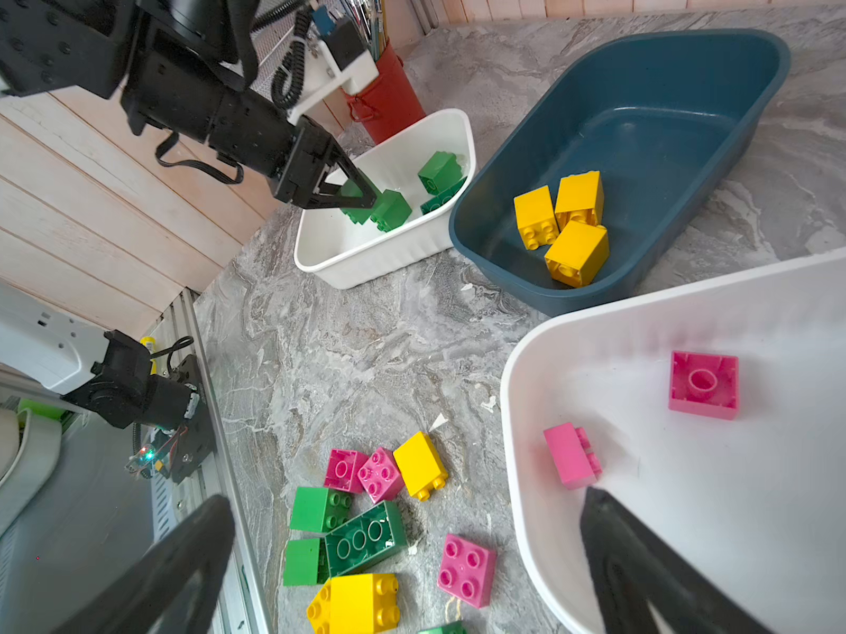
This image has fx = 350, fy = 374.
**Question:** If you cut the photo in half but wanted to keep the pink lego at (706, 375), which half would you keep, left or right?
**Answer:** right

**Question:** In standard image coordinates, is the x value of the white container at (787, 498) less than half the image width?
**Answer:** no

